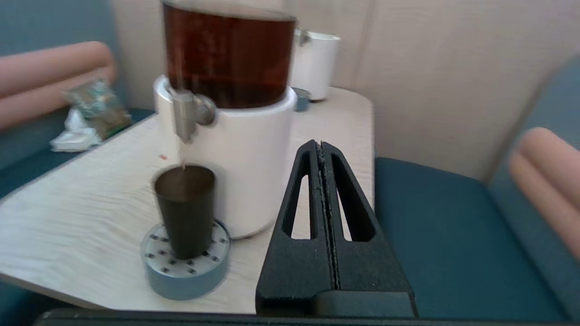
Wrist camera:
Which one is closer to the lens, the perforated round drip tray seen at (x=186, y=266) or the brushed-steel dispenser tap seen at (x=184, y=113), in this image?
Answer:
the brushed-steel dispenser tap
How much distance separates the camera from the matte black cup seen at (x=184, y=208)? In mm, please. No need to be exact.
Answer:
about 345 mm
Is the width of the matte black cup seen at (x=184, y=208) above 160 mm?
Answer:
no
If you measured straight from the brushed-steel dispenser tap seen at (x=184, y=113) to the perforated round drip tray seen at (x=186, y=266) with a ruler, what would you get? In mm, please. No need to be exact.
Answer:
about 207 mm
